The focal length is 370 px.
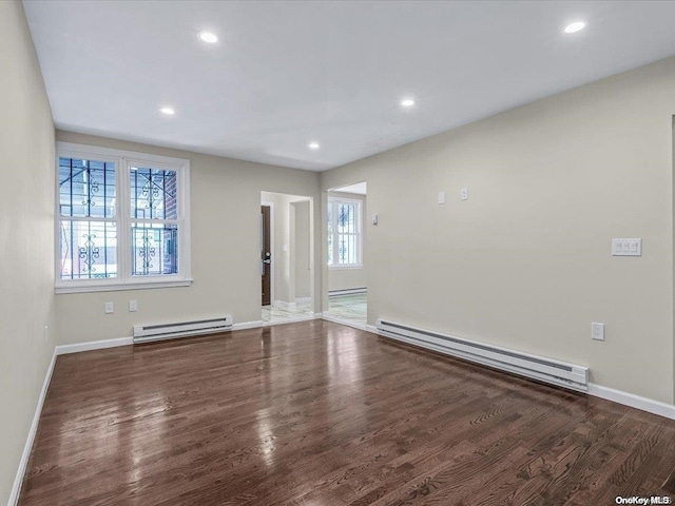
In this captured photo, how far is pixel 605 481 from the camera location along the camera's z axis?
187 centimetres

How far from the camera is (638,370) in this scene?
271 centimetres

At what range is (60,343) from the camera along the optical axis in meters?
4.13

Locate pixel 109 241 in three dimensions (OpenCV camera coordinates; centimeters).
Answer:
(-281, -14, 451)

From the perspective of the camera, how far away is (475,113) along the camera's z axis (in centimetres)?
364

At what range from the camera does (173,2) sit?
202 cm

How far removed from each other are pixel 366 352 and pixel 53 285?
136 inches

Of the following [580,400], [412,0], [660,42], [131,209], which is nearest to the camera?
[412,0]

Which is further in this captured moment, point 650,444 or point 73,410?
point 73,410

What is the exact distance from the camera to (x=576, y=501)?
5.65 ft

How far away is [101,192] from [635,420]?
5629 millimetres

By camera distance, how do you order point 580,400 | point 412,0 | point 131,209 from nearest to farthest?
point 412,0, point 580,400, point 131,209

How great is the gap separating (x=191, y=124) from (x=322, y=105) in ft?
4.94

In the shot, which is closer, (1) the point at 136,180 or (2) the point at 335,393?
(2) the point at 335,393

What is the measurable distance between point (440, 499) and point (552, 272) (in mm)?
2266

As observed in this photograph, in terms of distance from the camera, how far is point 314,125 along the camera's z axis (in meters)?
3.98

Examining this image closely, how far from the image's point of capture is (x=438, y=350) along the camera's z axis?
422cm

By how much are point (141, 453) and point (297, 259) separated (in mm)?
5682

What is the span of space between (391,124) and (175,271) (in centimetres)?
343

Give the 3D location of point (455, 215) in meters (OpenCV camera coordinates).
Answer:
(1.32, -0.42, 4.09)

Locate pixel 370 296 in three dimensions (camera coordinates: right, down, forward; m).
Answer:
(0.48, 0.63, 5.23)

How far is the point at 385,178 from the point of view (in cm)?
504

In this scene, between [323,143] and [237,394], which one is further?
[323,143]
